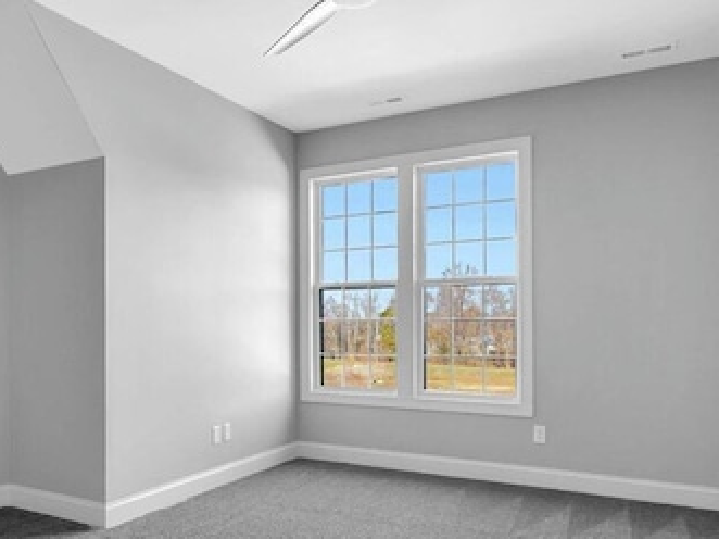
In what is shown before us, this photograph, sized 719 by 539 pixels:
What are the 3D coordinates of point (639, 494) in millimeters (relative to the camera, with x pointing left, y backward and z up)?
(-1781, -4707, -1472)

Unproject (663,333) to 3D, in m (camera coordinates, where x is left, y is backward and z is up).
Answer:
(-1.92, -4.76, -0.43)

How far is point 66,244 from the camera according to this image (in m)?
3.92

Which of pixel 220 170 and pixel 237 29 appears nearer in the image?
pixel 237 29

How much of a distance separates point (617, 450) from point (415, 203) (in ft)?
7.41

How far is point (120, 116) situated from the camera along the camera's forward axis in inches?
157

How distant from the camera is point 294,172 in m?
5.92

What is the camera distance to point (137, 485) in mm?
3908

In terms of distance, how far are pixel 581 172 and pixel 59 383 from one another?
374 centimetres

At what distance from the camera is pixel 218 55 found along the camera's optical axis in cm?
424

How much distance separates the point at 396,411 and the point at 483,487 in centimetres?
89

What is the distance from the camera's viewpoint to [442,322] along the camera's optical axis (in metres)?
5.44

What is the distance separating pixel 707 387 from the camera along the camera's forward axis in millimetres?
4633

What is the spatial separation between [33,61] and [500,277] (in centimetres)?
347

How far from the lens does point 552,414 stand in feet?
16.3

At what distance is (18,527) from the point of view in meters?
3.57

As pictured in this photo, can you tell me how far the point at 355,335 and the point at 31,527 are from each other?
2.97 metres

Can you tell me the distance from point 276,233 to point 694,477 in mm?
3341

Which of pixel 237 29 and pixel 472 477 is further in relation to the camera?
pixel 472 477

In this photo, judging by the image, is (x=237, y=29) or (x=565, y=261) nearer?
(x=237, y=29)

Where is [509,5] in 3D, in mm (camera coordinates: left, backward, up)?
(-742, -3779, 1357)
